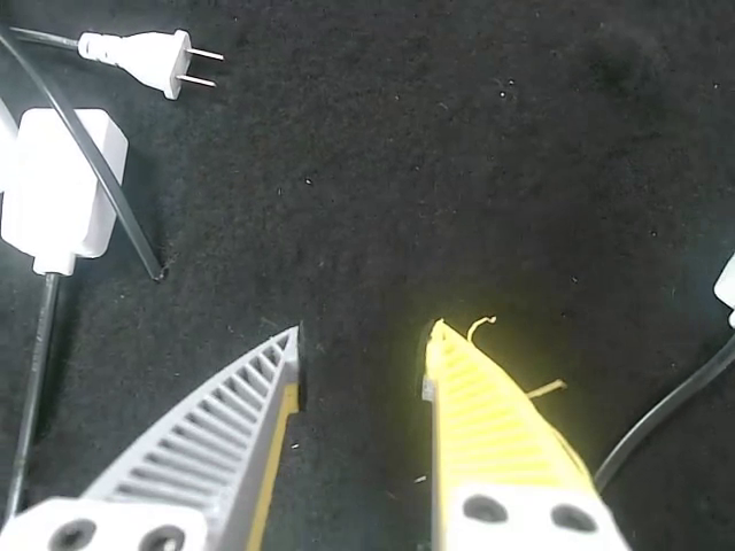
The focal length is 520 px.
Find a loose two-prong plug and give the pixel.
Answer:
[148,56]

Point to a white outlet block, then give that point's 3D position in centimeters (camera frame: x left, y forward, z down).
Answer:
[56, 185], at (9.4, 16.6, -2.6)

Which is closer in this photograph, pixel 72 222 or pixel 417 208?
pixel 72 222

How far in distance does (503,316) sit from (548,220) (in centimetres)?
4.0

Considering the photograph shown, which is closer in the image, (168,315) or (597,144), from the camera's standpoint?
(168,315)

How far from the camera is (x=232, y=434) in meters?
0.093

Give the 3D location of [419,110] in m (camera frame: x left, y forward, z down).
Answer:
(-0.026, 0.202, -0.061)

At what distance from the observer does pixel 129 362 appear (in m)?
0.170

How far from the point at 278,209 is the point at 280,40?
0.075m

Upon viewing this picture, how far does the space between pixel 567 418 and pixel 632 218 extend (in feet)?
0.250

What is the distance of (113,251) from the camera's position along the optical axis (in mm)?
181

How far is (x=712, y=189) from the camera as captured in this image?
193 millimetres

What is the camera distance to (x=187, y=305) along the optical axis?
17.6 cm

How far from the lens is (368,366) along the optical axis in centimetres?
17.1

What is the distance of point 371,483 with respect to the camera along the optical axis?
159 millimetres

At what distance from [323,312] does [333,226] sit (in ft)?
0.104

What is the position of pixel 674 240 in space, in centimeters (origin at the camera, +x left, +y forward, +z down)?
(-11.4, 18.6, -1.0)

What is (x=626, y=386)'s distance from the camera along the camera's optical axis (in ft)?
0.558
